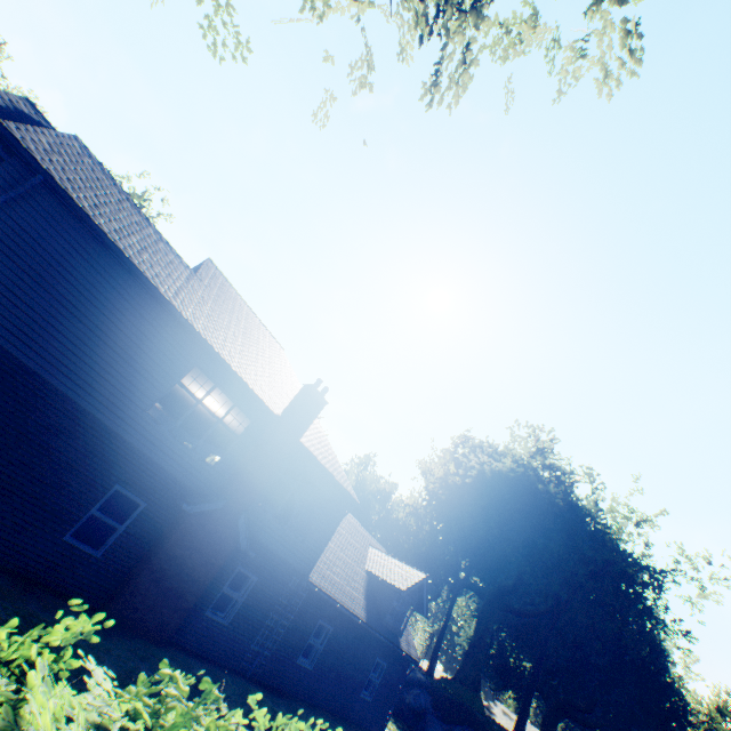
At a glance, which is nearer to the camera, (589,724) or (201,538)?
(201,538)

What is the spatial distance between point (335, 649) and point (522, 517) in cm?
2837

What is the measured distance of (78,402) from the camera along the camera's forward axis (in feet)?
30.4

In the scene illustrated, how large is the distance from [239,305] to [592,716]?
65.5 meters

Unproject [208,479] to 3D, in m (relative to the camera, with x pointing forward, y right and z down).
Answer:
(11.62, -5.00, 3.61)

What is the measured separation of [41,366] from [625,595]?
41.9m

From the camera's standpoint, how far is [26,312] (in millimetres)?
8555

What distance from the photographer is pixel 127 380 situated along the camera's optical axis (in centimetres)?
1001

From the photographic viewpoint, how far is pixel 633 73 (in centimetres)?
476

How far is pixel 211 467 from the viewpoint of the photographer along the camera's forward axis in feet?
38.3

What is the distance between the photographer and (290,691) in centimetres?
1398

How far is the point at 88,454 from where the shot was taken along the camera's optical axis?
943 centimetres

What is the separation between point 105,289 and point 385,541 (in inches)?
2361

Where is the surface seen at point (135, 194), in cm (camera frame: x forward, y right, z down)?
(2867, -1805, -1340)

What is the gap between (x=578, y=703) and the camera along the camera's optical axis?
4419 cm

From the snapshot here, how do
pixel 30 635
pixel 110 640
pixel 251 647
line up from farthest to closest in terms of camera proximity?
1. pixel 251 647
2. pixel 110 640
3. pixel 30 635

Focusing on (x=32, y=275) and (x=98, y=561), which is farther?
(x=98, y=561)

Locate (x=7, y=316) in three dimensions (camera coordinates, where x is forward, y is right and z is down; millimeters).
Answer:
(8328, -8159, -1106)

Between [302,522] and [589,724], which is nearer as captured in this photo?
[302,522]

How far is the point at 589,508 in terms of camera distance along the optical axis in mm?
41438

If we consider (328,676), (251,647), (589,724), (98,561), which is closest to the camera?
(98,561)

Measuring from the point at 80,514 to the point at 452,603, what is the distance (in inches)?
1693

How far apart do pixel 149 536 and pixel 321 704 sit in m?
11.1
